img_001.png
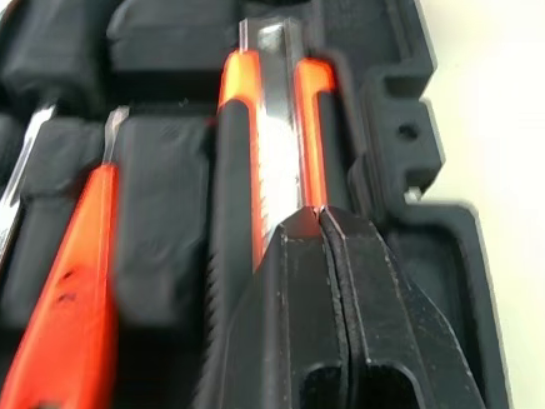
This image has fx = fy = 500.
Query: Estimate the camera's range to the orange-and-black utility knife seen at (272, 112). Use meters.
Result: Roughly 0.124 meters
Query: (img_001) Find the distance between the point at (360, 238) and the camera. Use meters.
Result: Roughly 0.084 meters
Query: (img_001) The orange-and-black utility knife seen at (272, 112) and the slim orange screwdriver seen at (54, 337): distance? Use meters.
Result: Roughly 0.070 meters
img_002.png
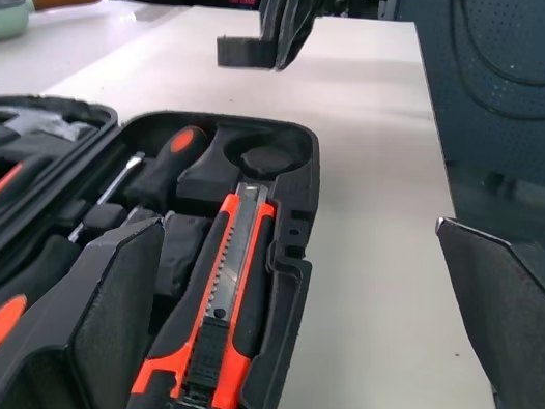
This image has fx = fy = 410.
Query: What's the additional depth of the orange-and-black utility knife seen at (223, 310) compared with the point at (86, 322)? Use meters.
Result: Roughly 0.112 meters
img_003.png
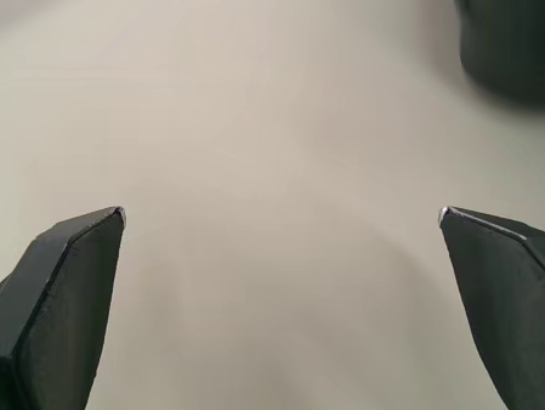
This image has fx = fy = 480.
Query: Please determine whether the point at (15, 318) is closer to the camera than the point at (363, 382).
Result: Yes
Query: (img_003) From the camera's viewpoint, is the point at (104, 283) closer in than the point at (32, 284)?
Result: No
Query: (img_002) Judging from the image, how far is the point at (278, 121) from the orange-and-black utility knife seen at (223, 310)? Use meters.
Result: Roughly 0.157 meters
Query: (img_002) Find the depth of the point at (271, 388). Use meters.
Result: Roughly 0.145 meters
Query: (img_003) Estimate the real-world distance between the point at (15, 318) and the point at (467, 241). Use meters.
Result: Roughly 0.079 meters
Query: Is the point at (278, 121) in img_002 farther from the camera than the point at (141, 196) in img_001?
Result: Yes
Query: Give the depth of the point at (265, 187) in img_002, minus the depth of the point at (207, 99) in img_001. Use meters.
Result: 0.104 meters
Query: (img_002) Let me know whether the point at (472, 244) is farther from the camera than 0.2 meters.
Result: No
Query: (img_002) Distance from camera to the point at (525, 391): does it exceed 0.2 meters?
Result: No
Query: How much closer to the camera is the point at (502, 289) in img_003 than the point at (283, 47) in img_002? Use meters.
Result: 0.189 meters
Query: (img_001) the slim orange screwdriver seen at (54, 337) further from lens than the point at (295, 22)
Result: No
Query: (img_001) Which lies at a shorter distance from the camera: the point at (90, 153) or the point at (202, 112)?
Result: The point at (90, 153)
